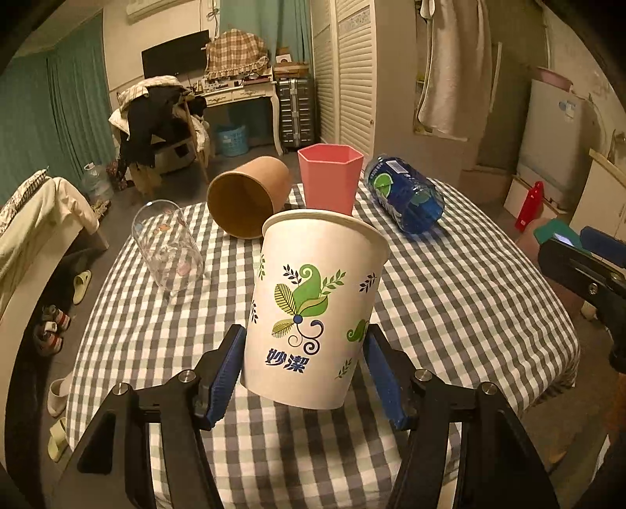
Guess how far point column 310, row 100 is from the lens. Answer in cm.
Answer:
170.4 cm, roughly.
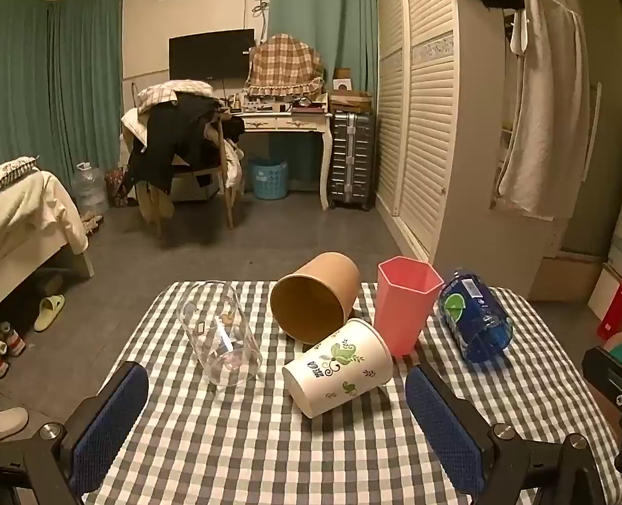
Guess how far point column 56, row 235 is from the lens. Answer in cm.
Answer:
102.9 cm, roughly.
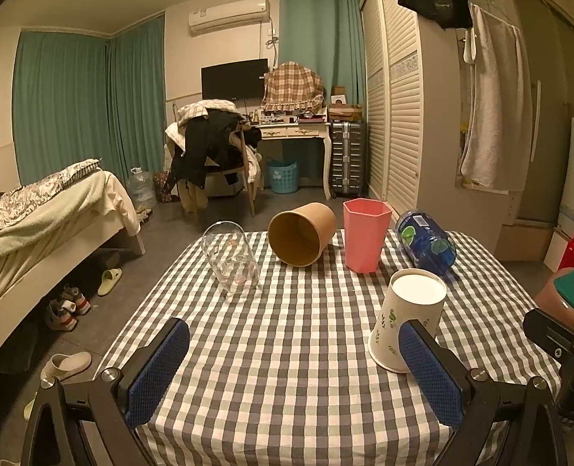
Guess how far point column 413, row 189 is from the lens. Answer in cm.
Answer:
125.5 cm, roughly.
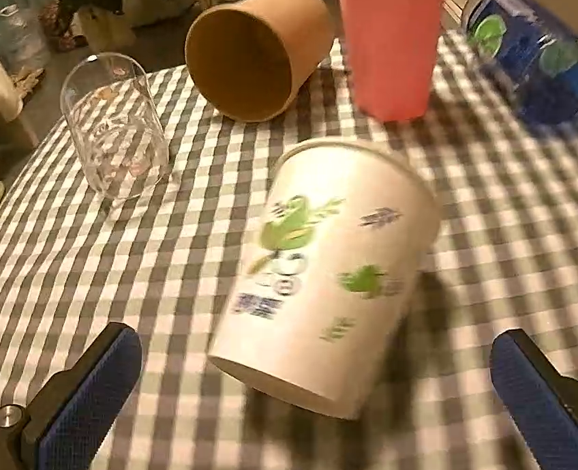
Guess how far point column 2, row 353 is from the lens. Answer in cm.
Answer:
18.6 cm, roughly.
